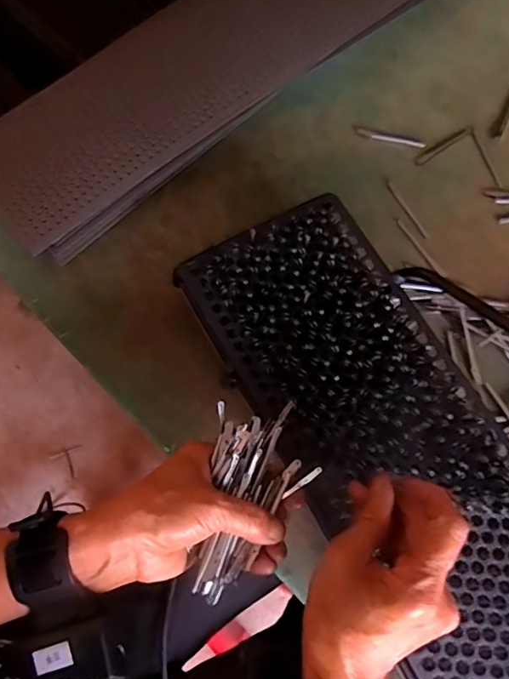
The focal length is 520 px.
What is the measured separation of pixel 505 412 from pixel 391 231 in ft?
0.626

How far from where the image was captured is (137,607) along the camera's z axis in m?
0.420

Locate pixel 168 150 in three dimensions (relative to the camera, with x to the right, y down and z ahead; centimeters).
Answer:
(-8.1, -17.4, 48.3)

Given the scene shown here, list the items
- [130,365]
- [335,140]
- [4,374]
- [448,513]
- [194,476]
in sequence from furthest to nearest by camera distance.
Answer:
[4,374], [335,140], [130,365], [194,476], [448,513]

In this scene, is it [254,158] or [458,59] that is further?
[458,59]

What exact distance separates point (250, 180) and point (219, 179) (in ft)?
0.102

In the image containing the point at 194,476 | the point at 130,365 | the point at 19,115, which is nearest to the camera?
the point at 194,476

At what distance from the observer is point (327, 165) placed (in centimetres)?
53.1

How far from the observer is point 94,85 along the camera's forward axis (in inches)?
19.53

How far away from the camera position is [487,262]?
0.510 m

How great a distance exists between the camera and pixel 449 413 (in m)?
0.372

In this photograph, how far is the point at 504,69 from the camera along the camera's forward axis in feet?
1.913

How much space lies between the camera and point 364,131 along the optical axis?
1.790ft

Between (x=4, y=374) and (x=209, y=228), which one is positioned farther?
(x=4, y=374)

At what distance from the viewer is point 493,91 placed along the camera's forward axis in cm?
57.3

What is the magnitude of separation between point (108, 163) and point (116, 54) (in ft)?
0.418

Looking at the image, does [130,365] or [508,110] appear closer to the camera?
[130,365]

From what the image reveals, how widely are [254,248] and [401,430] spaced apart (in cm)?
17.1

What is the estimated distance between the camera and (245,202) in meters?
0.517

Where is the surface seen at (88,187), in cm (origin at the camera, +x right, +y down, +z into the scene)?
(-15.3, -13.7, 46.5)

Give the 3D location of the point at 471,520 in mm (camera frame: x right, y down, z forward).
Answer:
(145, 123, 365)

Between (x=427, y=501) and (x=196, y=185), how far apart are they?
1.200ft

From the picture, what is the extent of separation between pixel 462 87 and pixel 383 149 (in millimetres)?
114
